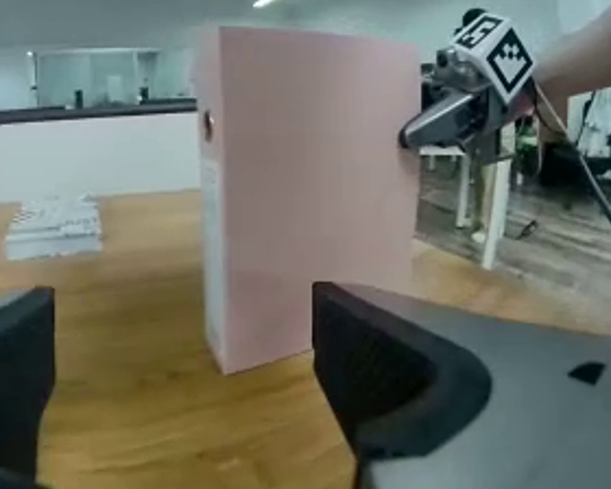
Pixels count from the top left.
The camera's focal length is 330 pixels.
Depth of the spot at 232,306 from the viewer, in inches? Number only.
11.8
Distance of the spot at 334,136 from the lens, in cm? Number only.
29.6
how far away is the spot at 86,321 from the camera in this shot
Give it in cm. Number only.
35.5
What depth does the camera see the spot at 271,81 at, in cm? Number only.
23.6
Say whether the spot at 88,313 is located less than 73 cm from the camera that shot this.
Yes
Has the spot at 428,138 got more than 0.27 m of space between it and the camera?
Yes
